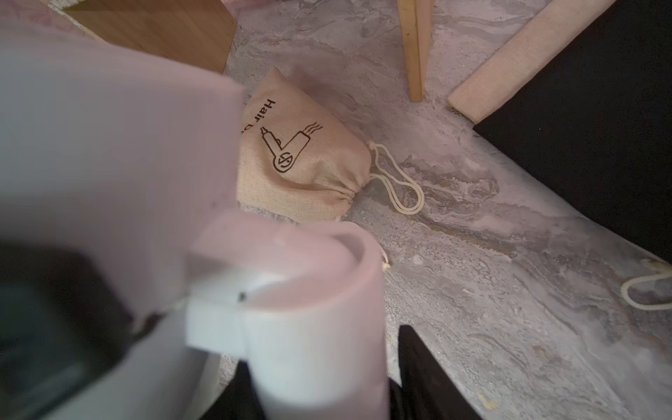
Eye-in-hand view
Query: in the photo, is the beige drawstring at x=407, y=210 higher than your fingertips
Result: Yes.
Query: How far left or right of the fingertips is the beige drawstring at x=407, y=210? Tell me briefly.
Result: About 8cm right, I think.
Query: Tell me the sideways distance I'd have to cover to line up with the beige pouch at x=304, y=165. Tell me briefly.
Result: 4cm left, roughly.
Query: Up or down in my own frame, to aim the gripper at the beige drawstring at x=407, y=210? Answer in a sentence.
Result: Move the gripper down.
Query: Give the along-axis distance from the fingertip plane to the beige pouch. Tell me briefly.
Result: Approximately 19cm.
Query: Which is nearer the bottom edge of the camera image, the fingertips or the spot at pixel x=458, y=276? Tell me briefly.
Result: The fingertips are closer to the bottom edge than the spot at pixel x=458, y=276.
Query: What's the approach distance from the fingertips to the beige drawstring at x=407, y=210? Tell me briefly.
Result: Roughly 18cm ahead of the tips.
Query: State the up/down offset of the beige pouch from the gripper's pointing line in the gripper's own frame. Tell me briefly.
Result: Target offset 1cm up.
